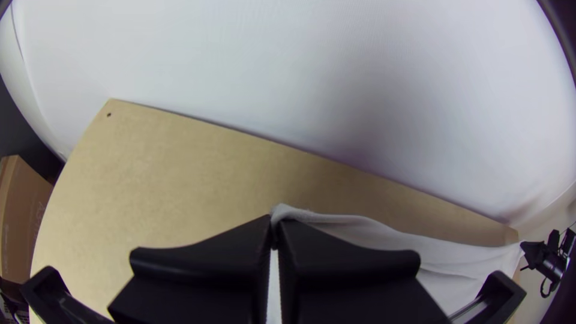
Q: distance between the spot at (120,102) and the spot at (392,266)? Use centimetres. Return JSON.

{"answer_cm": 30.6}

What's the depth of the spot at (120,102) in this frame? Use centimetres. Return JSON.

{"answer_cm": 20.9}

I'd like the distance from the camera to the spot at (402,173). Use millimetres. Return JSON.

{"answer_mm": 242}

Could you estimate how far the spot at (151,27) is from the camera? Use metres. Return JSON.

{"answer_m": 0.127}

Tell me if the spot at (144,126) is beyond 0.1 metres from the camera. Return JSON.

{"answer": true}

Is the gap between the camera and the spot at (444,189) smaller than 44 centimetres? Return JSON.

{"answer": true}

